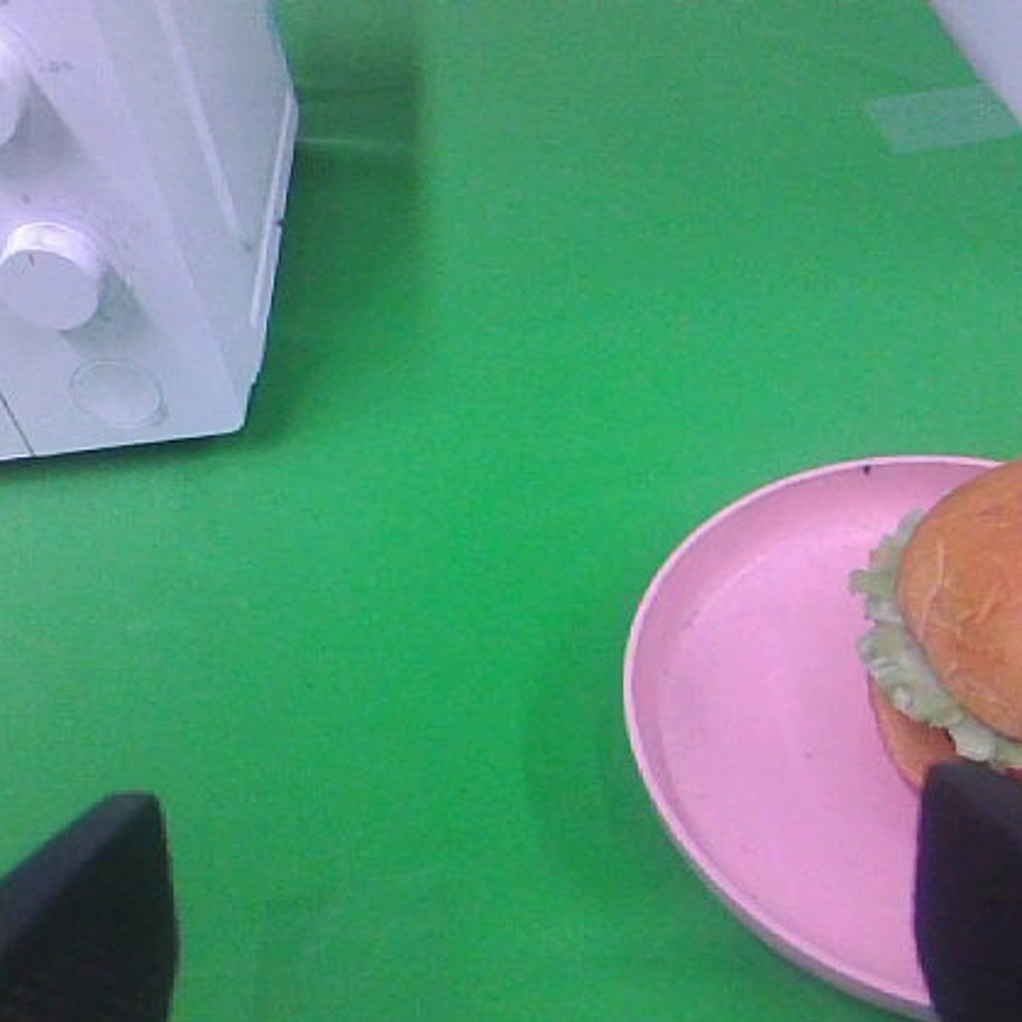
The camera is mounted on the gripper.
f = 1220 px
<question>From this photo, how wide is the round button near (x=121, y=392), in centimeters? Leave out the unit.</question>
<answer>3.4</answer>
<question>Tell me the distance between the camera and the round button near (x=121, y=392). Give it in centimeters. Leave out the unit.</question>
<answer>49.9</answer>
